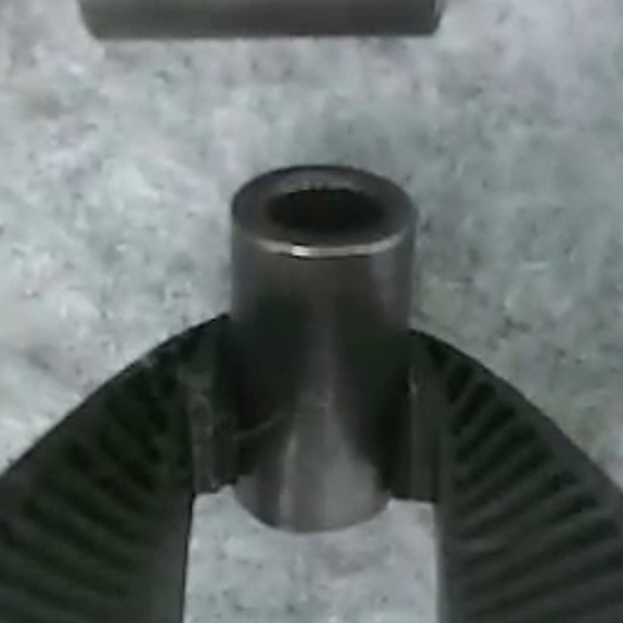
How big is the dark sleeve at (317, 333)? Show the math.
Physical size ≈ 3.8 cm
Edge pixels: (317, 166), (317, 531)
Size in the image = 531 - 166 = 365 px
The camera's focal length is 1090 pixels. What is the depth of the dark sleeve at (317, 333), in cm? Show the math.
Depth = focal length * physical size / size in the image = 1090 * 3.8 / 365 = 11.3 cm
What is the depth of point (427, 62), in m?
0.12
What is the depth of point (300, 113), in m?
0.12
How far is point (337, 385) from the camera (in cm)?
10.8
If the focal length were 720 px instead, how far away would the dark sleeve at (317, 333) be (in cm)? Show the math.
Depth = focal length * physical size / size in the image = 720 * 3.8 / 365 = 7.5 cm
